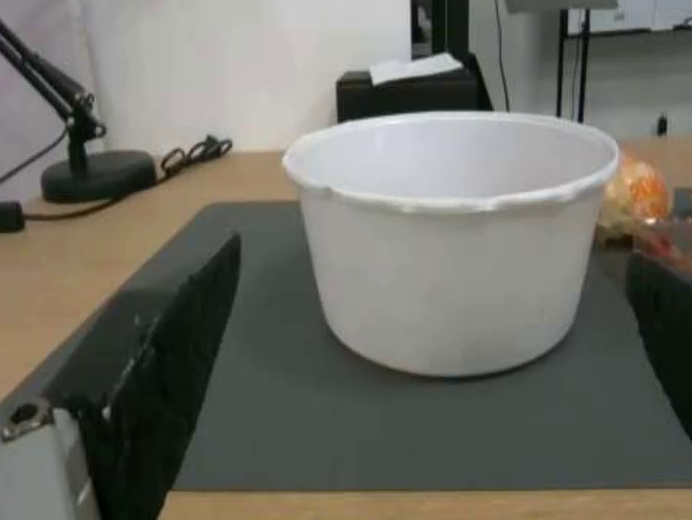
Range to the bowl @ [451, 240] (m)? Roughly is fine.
The depth is 0.26 m.

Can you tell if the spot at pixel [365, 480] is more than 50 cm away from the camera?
No

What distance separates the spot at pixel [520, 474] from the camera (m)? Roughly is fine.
0.24 m.

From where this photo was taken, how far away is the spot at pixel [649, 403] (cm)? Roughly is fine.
I'd say 27 cm.

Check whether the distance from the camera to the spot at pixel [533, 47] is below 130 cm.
No

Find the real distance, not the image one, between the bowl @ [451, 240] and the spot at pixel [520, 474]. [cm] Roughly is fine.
Roughly 9 cm in a straight line.

